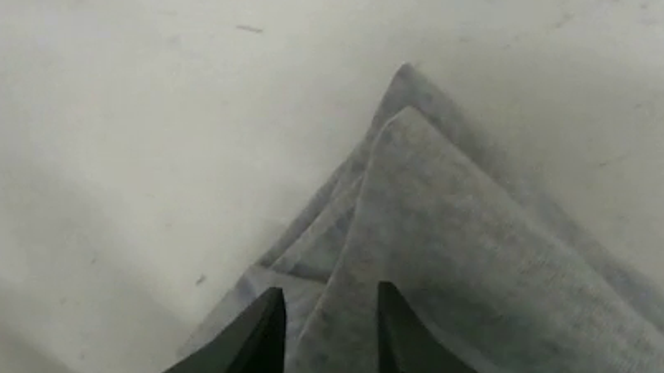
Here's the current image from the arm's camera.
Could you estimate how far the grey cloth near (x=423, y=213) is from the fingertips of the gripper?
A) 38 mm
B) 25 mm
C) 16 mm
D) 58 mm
A

